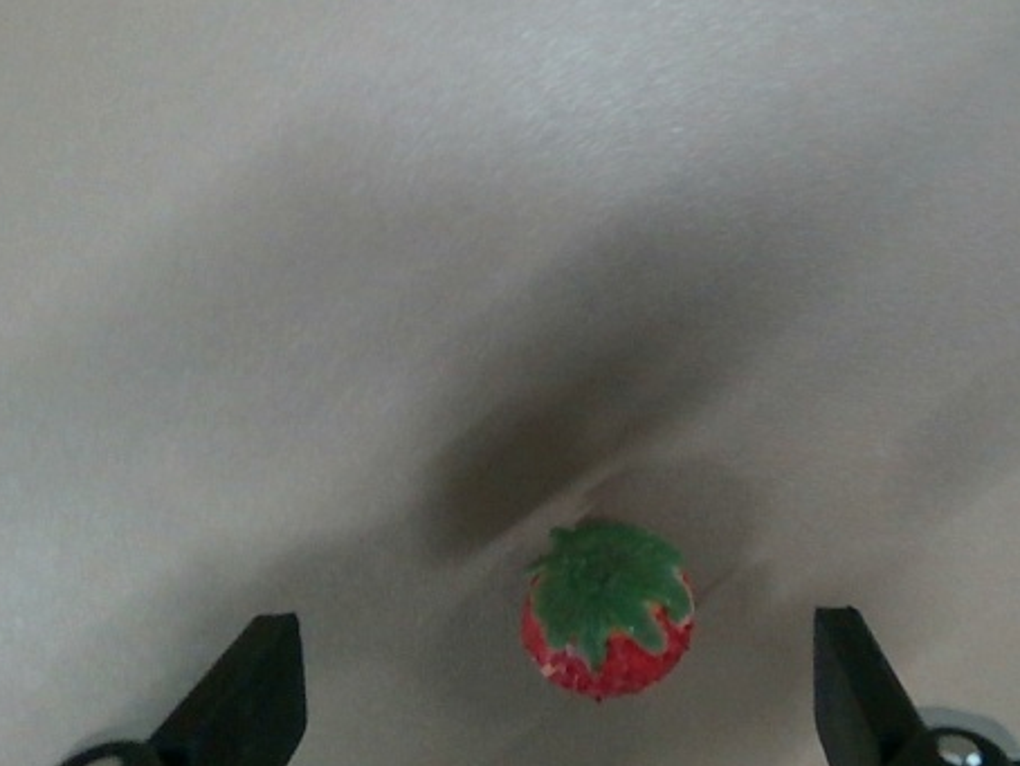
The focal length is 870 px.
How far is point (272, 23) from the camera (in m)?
0.16
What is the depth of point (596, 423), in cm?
17.4
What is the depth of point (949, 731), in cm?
10.6
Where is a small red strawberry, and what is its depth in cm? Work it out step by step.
Location: (607, 623)
Opposite edges: (589, 695), (629, 527)
Apparent span = sqrt((629 - 589)^2 + (695 - 527)^2) = 173 px
Actual span: about 3.2 cm
Depth = focal length * actual span / apparent span = 870 * 3.2 / 173 = 16.1 cm
